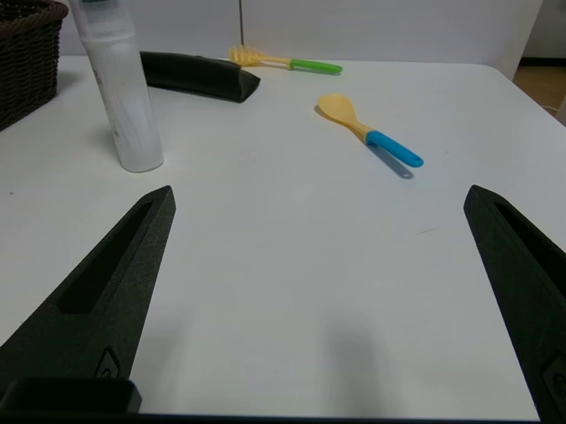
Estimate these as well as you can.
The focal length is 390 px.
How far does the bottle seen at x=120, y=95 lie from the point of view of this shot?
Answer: I'd say 330 mm.
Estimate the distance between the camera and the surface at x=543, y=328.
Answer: Roughly 86 mm.
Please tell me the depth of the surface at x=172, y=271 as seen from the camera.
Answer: About 273 mm from the camera.
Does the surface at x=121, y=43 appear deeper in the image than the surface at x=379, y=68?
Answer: no
